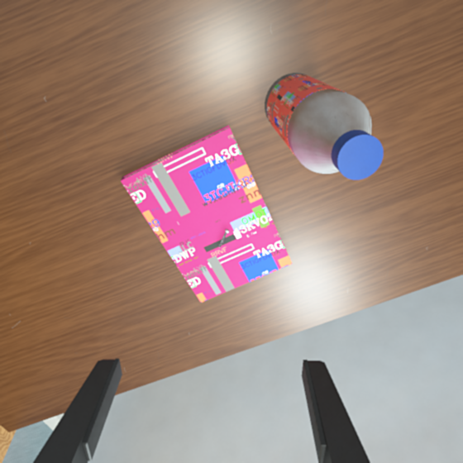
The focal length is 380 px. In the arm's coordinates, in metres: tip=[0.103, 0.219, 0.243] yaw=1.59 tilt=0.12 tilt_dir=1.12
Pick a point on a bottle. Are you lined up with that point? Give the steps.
Bottle: at (323, 126)
Spot straight below the gripper: (199, 143)
Gap right in the picture ≈ 0.087 m
Gap up in the picture ≈ 0.048 m
Picture right, in the arm's axes = (cos(yaw), sin(yaw)) = (cos(1.59), sin(1.59)) = (-0.019, 1.000)
Picture up, in the arm's axes = (-sin(yaw), cos(yaw)) = (-1.000, -0.019)
Move = gap right × picture right + gap up × picture up = 0.087 × (-0.019, 1.000) + 0.048 × (-1.000, -0.019) = (-0.050, 0.086) m
Target = tip + move = (0.103, 0.219) + (-0.050, 0.086) = (0.053, 0.305) m
Length of the move = √((-0.050)² + 0.086²) = 0.099 m
Lined up (within 0.02 m)? 0.099 ≥ 0.02, so no
